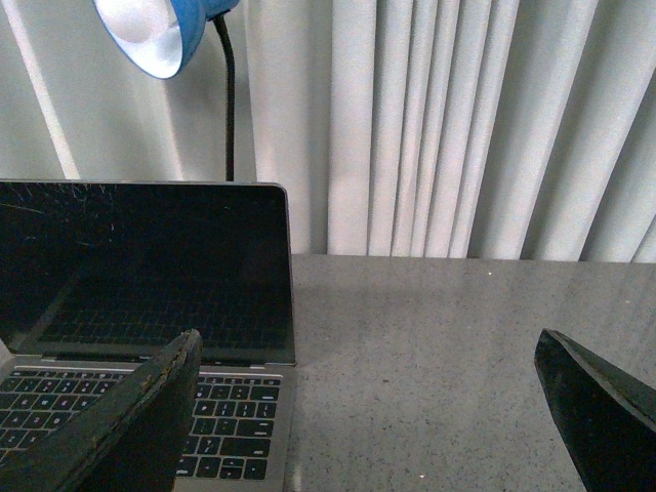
[request] Depth ordering question: the spot at pixel x=610, y=254 in front of the blue desk lamp seen at x=165, y=32 relative to the camera? (Y/N)
[reply] N
[request] What's the range from the camera to the spot at pixel x=576, y=78? Give it in centimeters.
[reply] In this image, the depth of the spot at pixel x=576, y=78 is roughly 51.5 centimetres.
[request] I need to know which of the spot at pixel x=235, y=432 and the spot at pixel x=262, y=123 is farther from the camera.
[reply] Of the spot at pixel x=235, y=432 and the spot at pixel x=262, y=123, the one farther from the camera is the spot at pixel x=262, y=123.
[request] What's the range from the camera to the spot at pixel x=60, y=258? Give it in centimeters.
[reply] By my estimate, the spot at pixel x=60, y=258 is 35.1 centimetres from the camera.
[request] How far from the camera would you say the spot at pixel x=16, y=395 is? Give it in centimeters.
[reply] The camera is separated from the spot at pixel x=16, y=395 by 39.5 centimetres.
